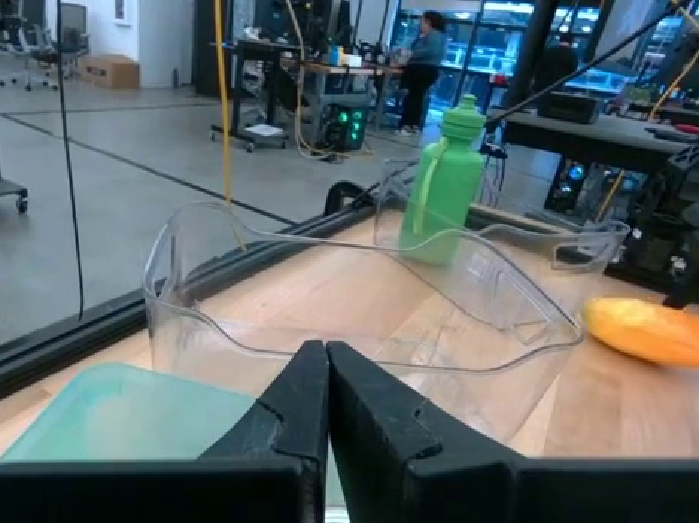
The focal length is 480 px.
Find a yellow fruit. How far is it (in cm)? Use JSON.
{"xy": [659, 334], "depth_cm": 43.6}
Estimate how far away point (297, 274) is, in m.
0.528
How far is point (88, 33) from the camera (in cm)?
565.5
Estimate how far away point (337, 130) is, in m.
4.368
